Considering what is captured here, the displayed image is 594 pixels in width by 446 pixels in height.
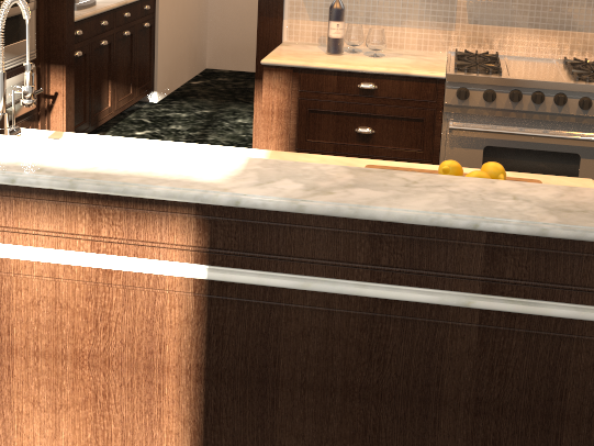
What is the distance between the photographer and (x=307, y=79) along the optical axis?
4887mm

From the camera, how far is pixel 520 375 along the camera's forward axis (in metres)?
2.28

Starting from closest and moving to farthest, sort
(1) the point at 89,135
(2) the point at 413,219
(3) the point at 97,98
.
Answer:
(2) the point at 413,219 → (1) the point at 89,135 → (3) the point at 97,98

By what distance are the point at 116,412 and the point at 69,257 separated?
42 centimetres

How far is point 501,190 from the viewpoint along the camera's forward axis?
7.70 ft

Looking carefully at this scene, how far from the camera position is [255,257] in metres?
2.29

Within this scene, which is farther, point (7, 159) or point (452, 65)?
point (452, 65)

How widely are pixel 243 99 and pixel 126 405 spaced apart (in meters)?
5.75

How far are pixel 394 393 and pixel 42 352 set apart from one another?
2.85 feet

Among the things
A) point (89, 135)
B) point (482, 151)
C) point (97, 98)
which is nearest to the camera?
point (89, 135)

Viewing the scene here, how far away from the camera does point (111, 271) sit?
236 cm

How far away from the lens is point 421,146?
4.92m

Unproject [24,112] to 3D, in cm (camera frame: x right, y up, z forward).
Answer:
(-153, 62, 545)

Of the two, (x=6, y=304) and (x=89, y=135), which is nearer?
(x=6, y=304)

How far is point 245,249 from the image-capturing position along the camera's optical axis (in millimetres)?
2297

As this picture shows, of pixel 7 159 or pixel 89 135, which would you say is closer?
pixel 7 159

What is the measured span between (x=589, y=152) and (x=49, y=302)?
3.14 meters

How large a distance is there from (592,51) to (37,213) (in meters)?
3.72

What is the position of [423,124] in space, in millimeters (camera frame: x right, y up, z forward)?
(638, 493, 4872)

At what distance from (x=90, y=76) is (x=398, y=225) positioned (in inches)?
179

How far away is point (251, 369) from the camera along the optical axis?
7.86ft

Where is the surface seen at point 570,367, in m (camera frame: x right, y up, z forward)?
(0.62, -0.32, 2.26)

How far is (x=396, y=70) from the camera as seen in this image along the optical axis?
4.78 m
